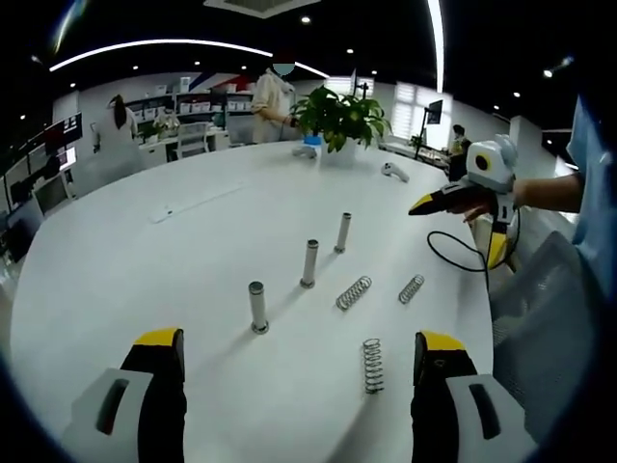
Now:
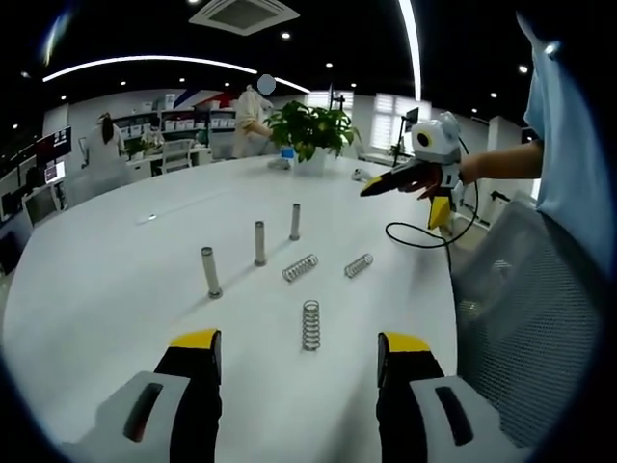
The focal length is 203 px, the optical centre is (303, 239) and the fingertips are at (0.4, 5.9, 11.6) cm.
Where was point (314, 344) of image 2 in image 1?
[376, 386]
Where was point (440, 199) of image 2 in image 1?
[498, 236]
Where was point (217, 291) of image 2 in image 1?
[263, 325]
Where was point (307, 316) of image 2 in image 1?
[367, 354]
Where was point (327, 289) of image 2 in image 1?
[382, 318]
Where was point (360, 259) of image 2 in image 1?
[412, 282]
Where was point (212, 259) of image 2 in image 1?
[262, 298]
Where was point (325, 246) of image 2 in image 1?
[372, 261]
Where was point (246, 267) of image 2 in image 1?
[292, 290]
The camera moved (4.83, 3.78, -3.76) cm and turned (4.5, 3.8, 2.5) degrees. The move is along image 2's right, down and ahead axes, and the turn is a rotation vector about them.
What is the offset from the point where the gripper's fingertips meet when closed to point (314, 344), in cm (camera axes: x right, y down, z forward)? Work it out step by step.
In image 1: (376, 386)
Lens distortion: too large to triangulate
Depth ≈ 16.2 cm
Right of the camera ≈ 1.0 cm
Down from the camera ≈ 9.2 cm
From the fingertips = (right, down, depth) − fingertips = (1.0, 9.2, 16.2) − (0.4, 5.9, 11.6) = (0.6, 3.3, 4.6) cm
If I closed now, would that point be between the fingertips? no
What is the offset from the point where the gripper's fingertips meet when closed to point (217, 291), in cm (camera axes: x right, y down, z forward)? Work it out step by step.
In image 1: (263, 325)
Lens distortion: small
With the camera's turn undone = (263, 325) rotated by (-4.5, -3.8, -2.5) degrees = (251, 348)
Disparity in y = 348 − 291 = 57 px
Pixels from centre = 348 − 239 = 109 px
Depth = (focal length × move down − pixels from centre × move ahead) ÷ disparity = (203 × 3.78 − 109 × (-3.76)) ÷ 57 = (767.34 − (-409.84)) ÷ 57 = 1177.18 ÷ 57 = 20.7 cm
Right of the camera ≈ -9.6 cm
Down from the camera ≈ 5.8 cm
From the fingertips = (right, down, depth) − fingertips = (-9.6, 5.8, 20.7) − (0.4, 5.9, 11.6) = (-10.0, -0.1, 9.1) cm
If I closed now, would that point be between the fingertips? no
